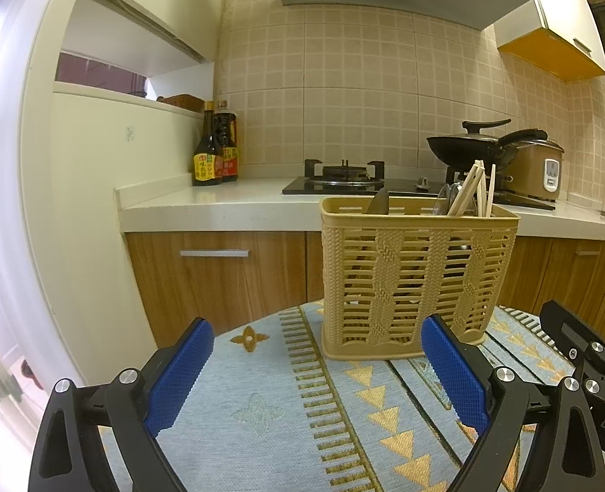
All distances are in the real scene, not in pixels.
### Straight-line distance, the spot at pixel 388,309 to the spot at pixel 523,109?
1319 millimeters

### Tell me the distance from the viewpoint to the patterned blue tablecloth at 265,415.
190 millimeters

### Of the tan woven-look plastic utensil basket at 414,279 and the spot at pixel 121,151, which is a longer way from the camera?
the spot at pixel 121,151

